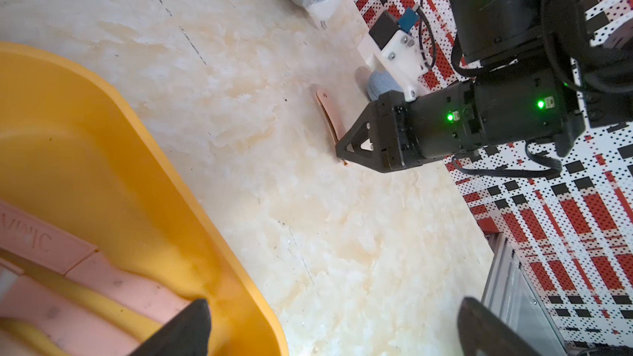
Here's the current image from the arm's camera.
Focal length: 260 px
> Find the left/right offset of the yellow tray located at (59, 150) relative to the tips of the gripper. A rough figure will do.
left 18 centimetres
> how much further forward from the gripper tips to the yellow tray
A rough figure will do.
9 centimetres
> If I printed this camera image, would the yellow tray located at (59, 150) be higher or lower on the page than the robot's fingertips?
higher
